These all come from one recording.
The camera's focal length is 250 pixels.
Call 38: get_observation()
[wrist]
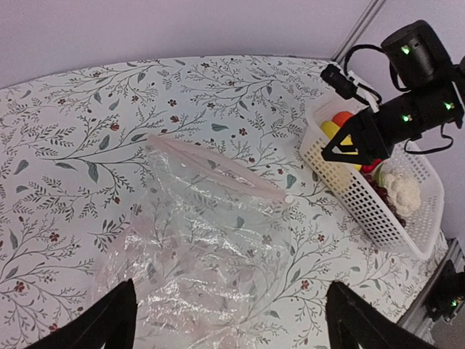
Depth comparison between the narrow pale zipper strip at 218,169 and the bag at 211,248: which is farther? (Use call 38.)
the narrow pale zipper strip
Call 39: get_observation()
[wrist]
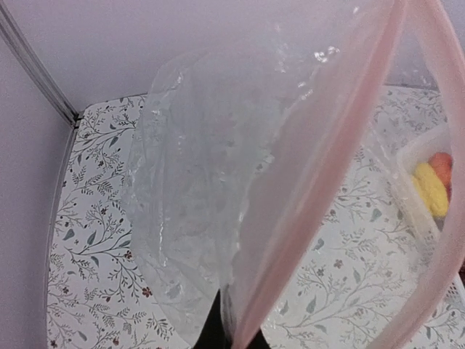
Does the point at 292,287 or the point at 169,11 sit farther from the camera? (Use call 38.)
the point at 169,11
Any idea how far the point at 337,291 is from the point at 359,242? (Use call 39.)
3.8 inches
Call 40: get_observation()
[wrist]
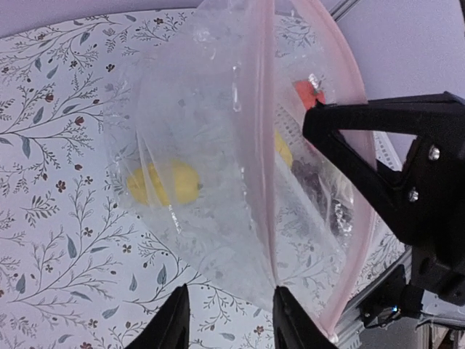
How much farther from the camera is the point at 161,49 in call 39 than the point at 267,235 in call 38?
4.2 inches
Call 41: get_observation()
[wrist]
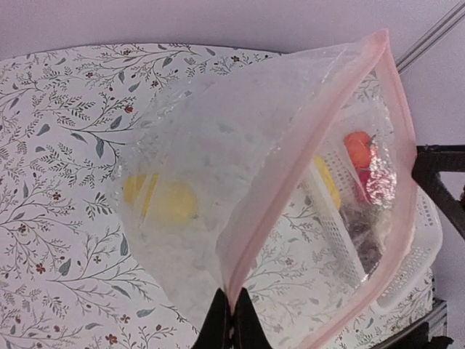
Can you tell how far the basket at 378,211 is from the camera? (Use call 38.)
14.1 inches
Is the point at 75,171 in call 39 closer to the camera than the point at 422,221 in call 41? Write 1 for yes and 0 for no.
0
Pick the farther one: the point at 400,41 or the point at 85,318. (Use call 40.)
the point at 400,41
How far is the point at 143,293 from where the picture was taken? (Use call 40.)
12.6 inches
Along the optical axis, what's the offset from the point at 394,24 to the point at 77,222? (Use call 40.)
-6.7 inches
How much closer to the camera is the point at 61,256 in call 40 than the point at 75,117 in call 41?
4.1 inches
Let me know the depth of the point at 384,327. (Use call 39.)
12.4 inches
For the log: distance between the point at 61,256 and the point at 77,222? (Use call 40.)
2.3 inches
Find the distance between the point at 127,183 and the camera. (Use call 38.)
13.5 inches
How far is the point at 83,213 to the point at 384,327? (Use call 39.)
24.2 inches
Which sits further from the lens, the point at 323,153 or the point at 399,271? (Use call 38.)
the point at 399,271
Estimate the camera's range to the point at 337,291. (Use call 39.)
13.9 inches
